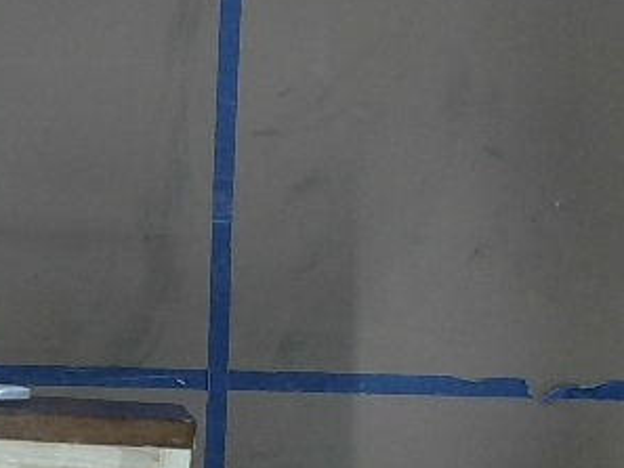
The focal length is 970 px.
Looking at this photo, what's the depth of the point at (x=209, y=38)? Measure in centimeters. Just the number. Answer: 46.6
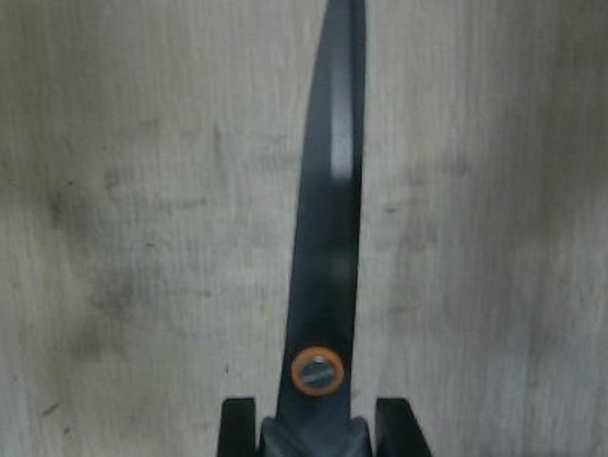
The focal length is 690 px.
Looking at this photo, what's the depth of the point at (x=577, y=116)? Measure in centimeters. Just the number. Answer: 19.8
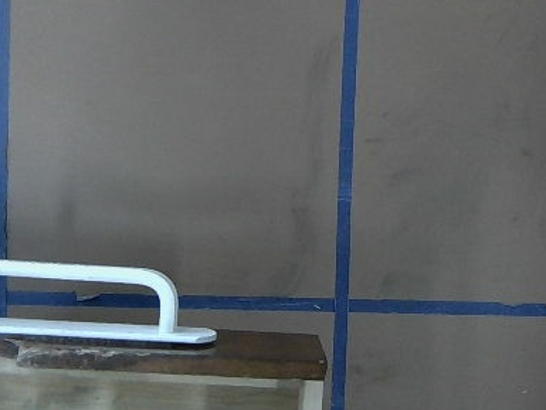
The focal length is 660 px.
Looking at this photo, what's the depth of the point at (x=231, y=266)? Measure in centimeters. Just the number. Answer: 47.8
